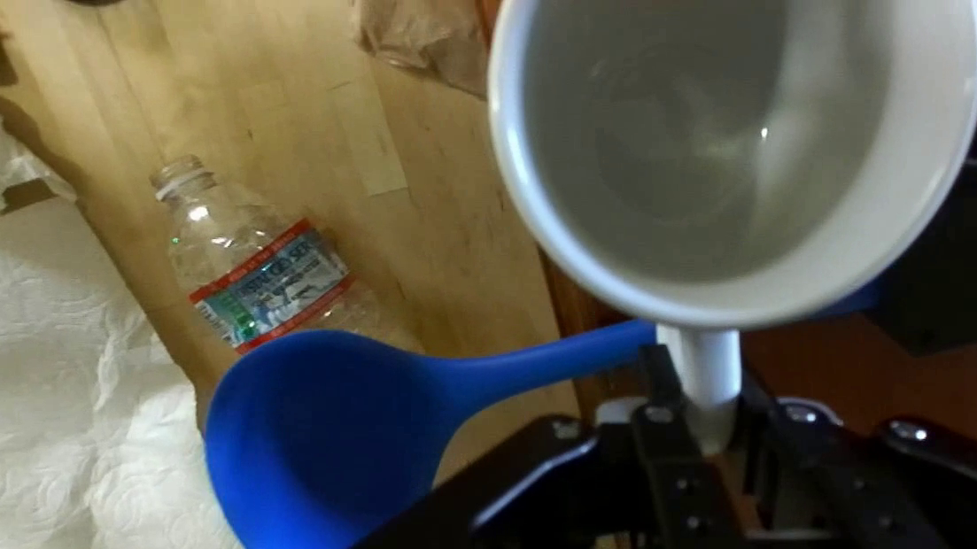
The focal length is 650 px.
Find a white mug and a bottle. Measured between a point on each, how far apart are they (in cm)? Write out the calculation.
White mug: pixel (733, 134), depth ≈ 18.1 cm
Bottle: pixel (266, 277), depth ≈ 31.9 cm
Gap across the image ≈ 19.7 cm
Depth gap = 31.9 − 18.1 = 13.8 cm
Straight-line distance = √(gap across the image² + depth gap²) = √(19.7² + 13.8²) = 24.1 cm
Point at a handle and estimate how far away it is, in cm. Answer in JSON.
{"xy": [498, 377], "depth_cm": 23.7}
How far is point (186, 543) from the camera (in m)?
0.398
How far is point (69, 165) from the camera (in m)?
0.343
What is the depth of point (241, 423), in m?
0.195
